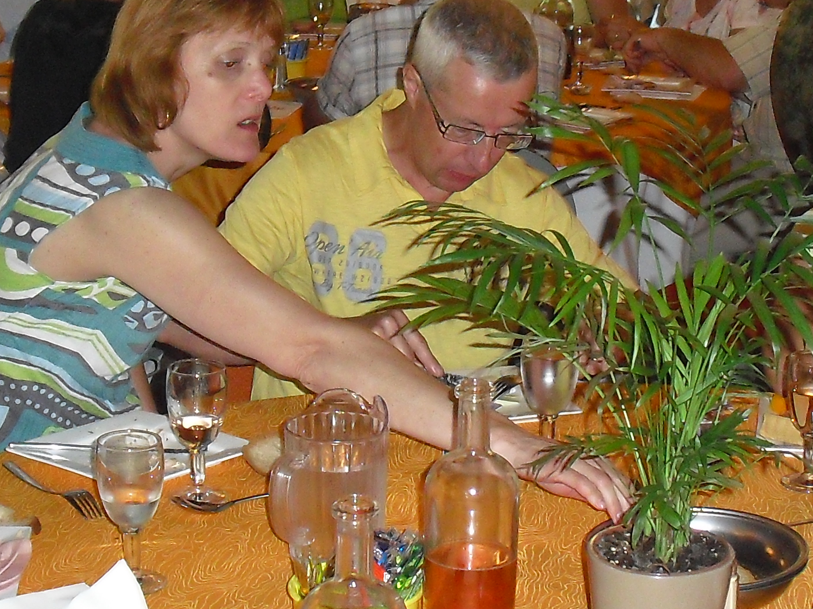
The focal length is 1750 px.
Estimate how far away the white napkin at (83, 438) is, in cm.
234.4
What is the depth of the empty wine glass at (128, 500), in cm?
192.0
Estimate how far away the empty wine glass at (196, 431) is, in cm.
220.3
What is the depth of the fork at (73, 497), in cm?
217.2
